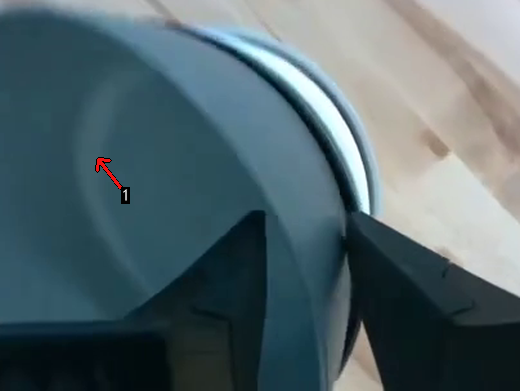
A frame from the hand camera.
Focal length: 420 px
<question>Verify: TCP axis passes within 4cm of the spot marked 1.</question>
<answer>No</answer>
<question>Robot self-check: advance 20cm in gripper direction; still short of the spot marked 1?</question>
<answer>No</answer>
